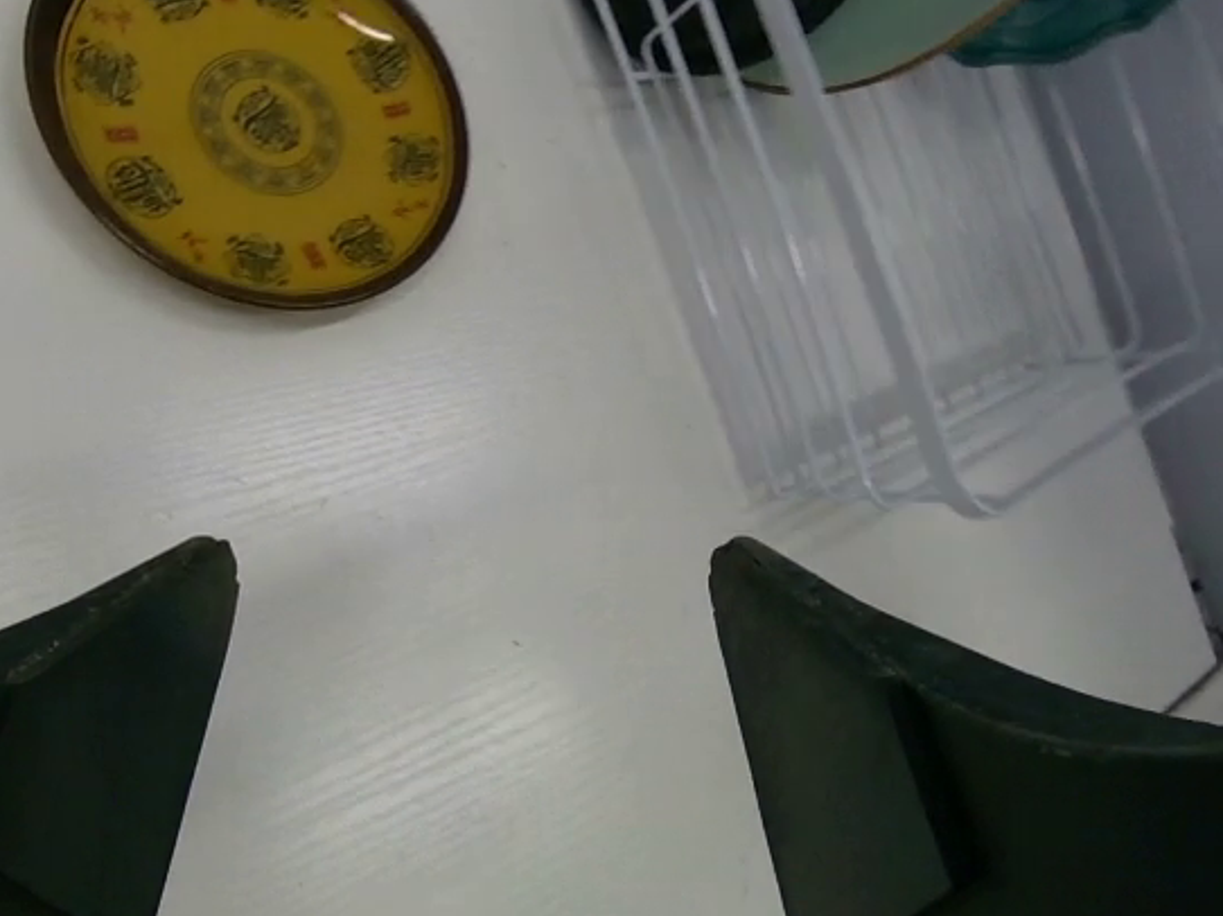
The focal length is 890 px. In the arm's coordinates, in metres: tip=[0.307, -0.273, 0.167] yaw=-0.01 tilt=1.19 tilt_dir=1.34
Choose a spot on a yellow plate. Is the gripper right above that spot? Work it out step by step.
Yellow plate: pixel (247, 100)
Going straight down, the gripper lands at: (259, 619)
Gap right in the image ≈ -0.018 m
Gap up in the image ≈ 0.180 m
Image right, in the arm's axes = (cos(yaw), sin(yaw)) = (cos(-0.01), sin(-0.01)) = (1.000, -0.010)
Image up, in the arm's axes = (-sin(yaw), cos(yaw)) = (0.010, 1.000)
Move = gap right × image right + gap up × image up = -0.018 × (1.000, -0.010) + 0.180 × (0.010, 1.000) = (-0.016, 0.180) m
Target = tip + move = (0.307, -0.273) + (-0.016, 0.180) = (0.291, -0.093) m
Distance to move = √((-0.016)² + 0.180²) = 0.181 m
Lined up (within 0.02 m)? 0.181 ≥ 0.02, so no
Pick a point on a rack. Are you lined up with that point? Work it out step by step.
Rack: pixel (824, 258)
Going straight down, the gripper lands at: (259, 619)
Gap right in the image ≈ 0.273 m
Gap up in the image ≈ 0.189 m
Image right, in the arm's axes = (cos(yaw), sin(yaw)) = (cos(-0.01), sin(-0.01)) = (1.000, -0.010)
Image up, in the arm's axes = (-sin(yaw), cos(yaw)) = (0.010, 1.000)
Move = gap right × image right + gap up × image up = 0.273 × (1.000, -0.010) + 0.189 × (0.010, 1.000) = (0.275, 0.186) m
Target = tip + move = (0.307, -0.273) + (0.275, 0.186) = (0.582, -0.087) m
Distance to move = √(0.275² + 0.186²) = 0.332 m
Lined up (within 0.02 m)? 0.332 ≥ 0.02, so no
